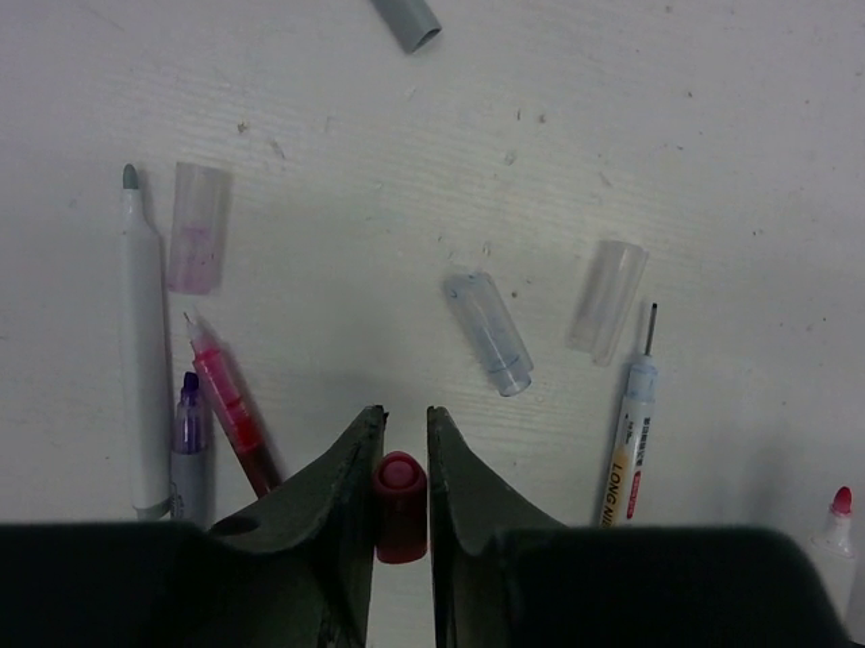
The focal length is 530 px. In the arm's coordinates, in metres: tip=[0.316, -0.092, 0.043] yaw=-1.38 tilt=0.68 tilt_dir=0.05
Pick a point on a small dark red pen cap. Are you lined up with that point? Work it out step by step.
Small dark red pen cap: pixel (402, 506)
Spot straight below the gripper: (411, 414)
Error right in the image ≈ -0.004 m
Error up in the image ≈ -0.007 m
Image right, in the arm's axes = (cos(yaw), sin(yaw)) = (cos(-1.38), sin(-1.38)) = (0.190, -0.982)
Image up, in the arm's axes = (-sin(yaw), cos(yaw)) = (0.982, 0.190)
Move = error right · image right + error up · image up = -0.004 · (0.190, -0.982) + (-0.007) · (0.982, 0.190) = (-0.008, 0.003) m
Target = tip + move = (0.316, -0.092) + (-0.008, 0.003) = (0.308, -0.089) m
Length of the move = √((-0.008)² + 0.003²) = 0.009 m
Lined up (within 0.02 m)? 0.009 < 0.02, so yes
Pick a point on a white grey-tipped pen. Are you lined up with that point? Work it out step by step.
White grey-tipped pen: pixel (139, 351)
Spot straight below the gripper: (411, 414)
Error right in the image ≈ -0.082 m
Error up in the image ≈ 0.015 m
Image right, in the arm's axes = (cos(yaw), sin(yaw)) = (cos(-1.38), sin(-1.38)) = (0.190, -0.982)
Image up, in the arm's axes = (-sin(yaw), cos(yaw)) = (0.982, 0.190)
Move = error right · image right + error up · image up = -0.082 · (0.190, -0.982) + 0.015 · (0.982, 0.190) = (-0.001, 0.083) m
Target = tip + move = (0.316, -0.092) + (-0.001, 0.083) = (0.315, -0.009) m
Length of the move = √((-0.001)² + 0.083²) = 0.083 m
Lined up (within 0.02 m)? 0.083 ≥ 0.02, so no
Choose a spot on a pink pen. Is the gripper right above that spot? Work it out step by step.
Pink pen: pixel (230, 405)
Spot straight below the gripper: (411, 414)
Error right in the image ≈ -0.056 m
Error up in the image ≈ -0.004 m
Image right, in the arm's axes = (cos(yaw), sin(yaw)) = (cos(-1.38), sin(-1.38)) = (0.190, -0.982)
Image up, in the arm's axes = (-sin(yaw), cos(yaw)) = (0.982, 0.190)
Move = error right · image right + error up · image up = -0.056 · (0.190, -0.982) + (-0.004) · (0.982, 0.190) = (-0.015, 0.054) m
Target = tip + move = (0.316, -0.092) + (-0.015, 0.054) = (0.301, -0.038) m
Length of the move = √((-0.015)² + 0.054²) = 0.056 m
Lined up (within 0.02 m)? 0.056 ≥ 0.02, so no
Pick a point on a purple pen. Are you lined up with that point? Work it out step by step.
Purple pen: pixel (191, 432)
Spot straight below the gripper: (411, 414)
Error right in the image ≈ -0.069 m
Error up in the image ≈ -0.013 m
Image right, in the arm's axes = (cos(yaw), sin(yaw)) = (cos(-1.38), sin(-1.38)) = (0.190, -0.982)
Image up, in the arm's axes = (-sin(yaw), cos(yaw)) = (0.982, 0.190)
Move = error right · image right + error up · image up = -0.069 · (0.190, -0.982) + (-0.013) · (0.982, 0.190) = (-0.026, 0.065) m
Target = tip + move = (0.316, -0.092) + (-0.026, 0.065) = (0.290, -0.027) m
Length of the move = √((-0.026)² + 0.065²) = 0.070 m
Lined up (within 0.02 m)? 0.070 ≥ 0.02, so no
